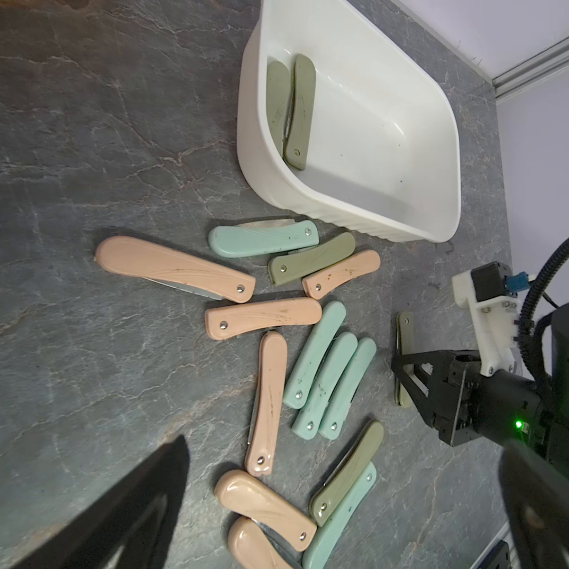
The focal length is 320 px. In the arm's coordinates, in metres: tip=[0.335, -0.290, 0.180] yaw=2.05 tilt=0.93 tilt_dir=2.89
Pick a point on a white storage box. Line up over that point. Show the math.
White storage box: pixel (378, 180)
Going straight down, the gripper lands at: (173, 394)
Error right in the picture ≈ 0.199 m
Error up in the picture ≈ 0.200 m
Picture right, in the arm's axes = (cos(yaw), sin(yaw)) = (cos(2.05), sin(2.05)) = (-0.461, 0.887)
Picture up, in the arm's axes = (-sin(yaw), cos(yaw)) = (-0.887, -0.461)
Move = error right × picture right + error up × picture up = 0.199 × (-0.461, 0.887) + 0.200 × (-0.887, -0.461) = (-0.269, 0.084) m
New position = tip + move = (0.335, -0.290) + (-0.269, 0.084) = (0.066, -0.206) m
Distance to move = √((-0.269)² + 0.084²) = 0.282 m
Lined up before the move (within 0.02 m)? 0.282 ≥ 0.02, so no
